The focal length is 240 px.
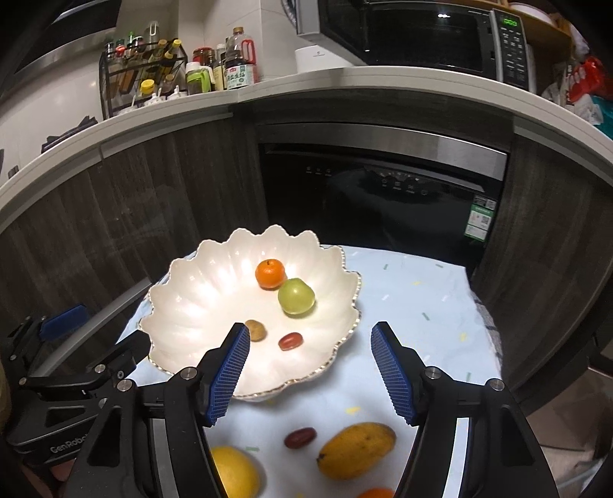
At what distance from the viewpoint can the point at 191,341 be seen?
0.276m

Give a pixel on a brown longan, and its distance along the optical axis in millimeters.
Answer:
(255, 330), 276 millimeters

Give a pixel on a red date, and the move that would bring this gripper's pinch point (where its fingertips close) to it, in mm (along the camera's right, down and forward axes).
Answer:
(290, 340), offset (-23, 55, 140)

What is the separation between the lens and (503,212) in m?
0.306

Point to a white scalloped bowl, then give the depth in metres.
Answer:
(184, 299), 0.317 metres

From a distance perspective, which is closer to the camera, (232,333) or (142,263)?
(232,333)

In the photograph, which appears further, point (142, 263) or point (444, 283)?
point (142, 263)

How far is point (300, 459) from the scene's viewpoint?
0.564 ft

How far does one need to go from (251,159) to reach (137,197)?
0.336 meters

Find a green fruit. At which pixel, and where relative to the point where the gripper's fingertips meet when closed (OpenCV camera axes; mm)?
[295, 296], offset (-18, 3, 158)

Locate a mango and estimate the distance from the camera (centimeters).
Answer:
[356, 450], 15.2 centimeters

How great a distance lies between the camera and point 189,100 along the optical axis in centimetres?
38.7

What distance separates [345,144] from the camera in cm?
43.7

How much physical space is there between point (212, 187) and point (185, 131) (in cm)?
17.1

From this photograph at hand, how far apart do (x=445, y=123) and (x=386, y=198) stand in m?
0.199

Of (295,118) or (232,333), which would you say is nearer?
(232,333)

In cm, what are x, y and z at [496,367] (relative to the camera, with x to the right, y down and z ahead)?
(23.2, 12.8, 20.4)

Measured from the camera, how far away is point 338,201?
0.532 m

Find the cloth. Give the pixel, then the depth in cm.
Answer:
[414, 306], 31.6 cm

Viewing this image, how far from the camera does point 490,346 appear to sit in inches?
9.03

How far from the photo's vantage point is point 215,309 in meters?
0.331

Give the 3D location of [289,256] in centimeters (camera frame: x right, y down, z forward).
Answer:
(-3.1, -1.2, 37.3)

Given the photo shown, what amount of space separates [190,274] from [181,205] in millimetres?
270
